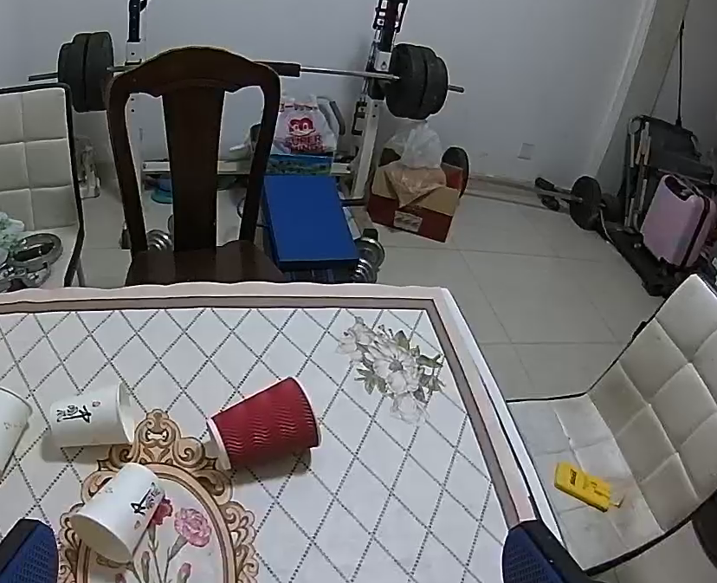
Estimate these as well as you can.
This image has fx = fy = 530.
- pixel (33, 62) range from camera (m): 1.88
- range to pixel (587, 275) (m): 2.56
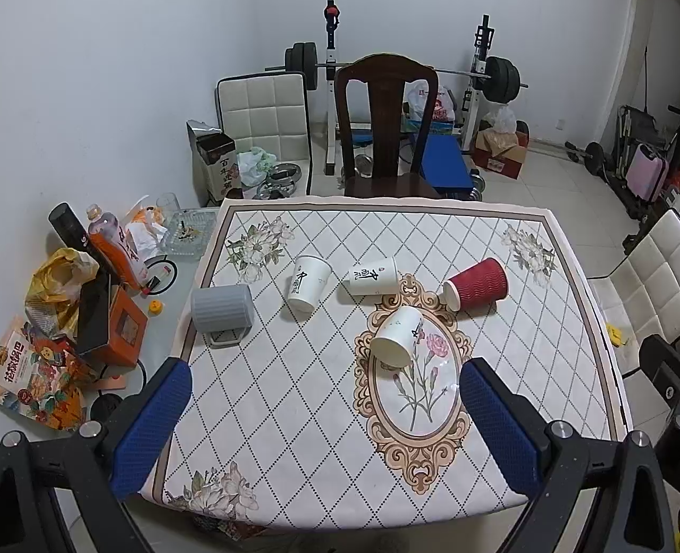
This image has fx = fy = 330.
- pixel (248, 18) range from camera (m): 1.49
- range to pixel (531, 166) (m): 2.24
